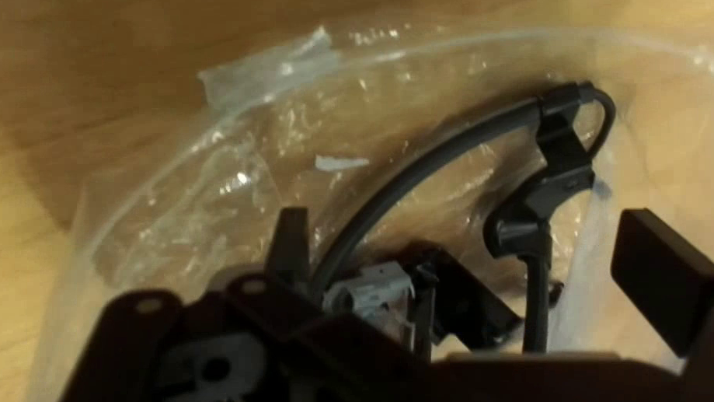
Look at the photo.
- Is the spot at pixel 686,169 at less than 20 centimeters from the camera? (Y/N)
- N.
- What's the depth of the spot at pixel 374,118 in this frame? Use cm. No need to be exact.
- Around 19 centimeters.
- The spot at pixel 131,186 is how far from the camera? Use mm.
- It's about 178 millimeters away.
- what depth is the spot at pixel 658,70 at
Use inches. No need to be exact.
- 9 inches or so.
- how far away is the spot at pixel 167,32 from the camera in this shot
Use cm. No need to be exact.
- Roughly 15 centimeters from the viewpoint.
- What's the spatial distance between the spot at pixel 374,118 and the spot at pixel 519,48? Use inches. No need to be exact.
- Close to 2 inches.
